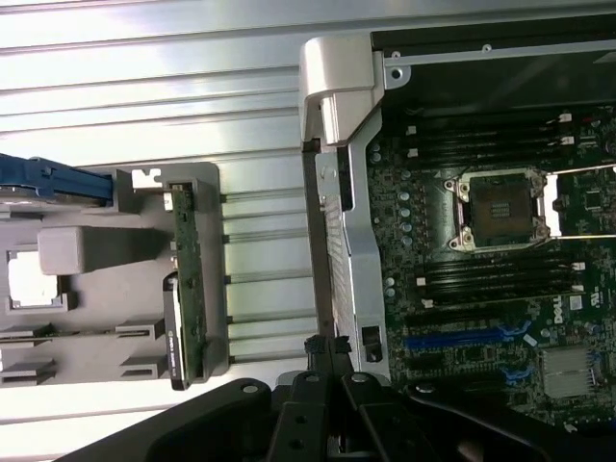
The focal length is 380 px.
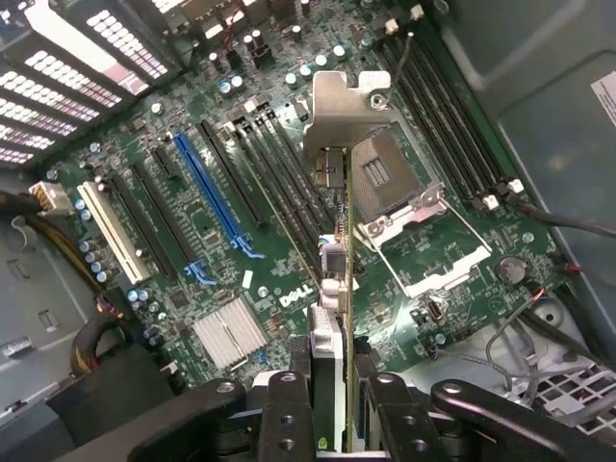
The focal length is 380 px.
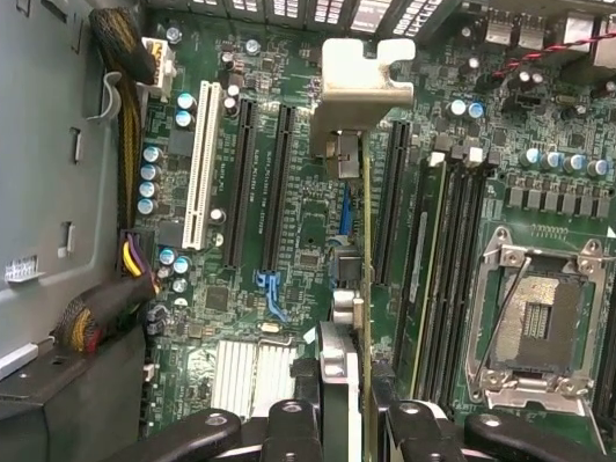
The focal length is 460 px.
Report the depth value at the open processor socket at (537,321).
Its depth is about 26.0 centimeters.

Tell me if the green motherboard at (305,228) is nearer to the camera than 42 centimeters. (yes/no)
Yes

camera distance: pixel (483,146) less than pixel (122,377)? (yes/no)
No

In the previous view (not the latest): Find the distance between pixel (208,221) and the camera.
Looks like 29.5 centimeters.

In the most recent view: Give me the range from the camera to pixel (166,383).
Looks like 25.2 centimeters.

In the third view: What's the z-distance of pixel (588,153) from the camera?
Around 25.7 centimeters.

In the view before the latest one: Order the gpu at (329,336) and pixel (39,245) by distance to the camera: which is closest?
the gpu at (329,336)

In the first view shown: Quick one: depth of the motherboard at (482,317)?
Somewhere near 35.5 centimeters.

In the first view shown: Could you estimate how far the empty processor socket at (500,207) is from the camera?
Roughly 35.4 centimeters from the viewpoint.

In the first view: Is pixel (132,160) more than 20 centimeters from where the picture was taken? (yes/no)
Yes

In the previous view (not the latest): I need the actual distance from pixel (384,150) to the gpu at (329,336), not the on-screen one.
Straight line: 18.5 centimeters.

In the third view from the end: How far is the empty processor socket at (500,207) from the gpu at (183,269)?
It's about 28.9 centimeters.

